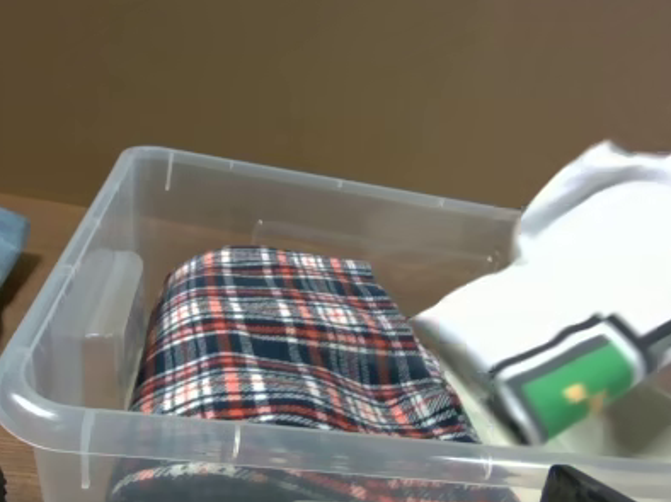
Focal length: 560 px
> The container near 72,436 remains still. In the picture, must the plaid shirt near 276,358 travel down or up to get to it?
Down
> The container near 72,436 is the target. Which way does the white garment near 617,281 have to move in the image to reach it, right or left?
Left
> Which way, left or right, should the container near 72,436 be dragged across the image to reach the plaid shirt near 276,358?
Right
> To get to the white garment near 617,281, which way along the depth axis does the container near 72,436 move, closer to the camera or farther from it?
Farther
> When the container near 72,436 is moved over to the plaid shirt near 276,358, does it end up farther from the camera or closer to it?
Farther
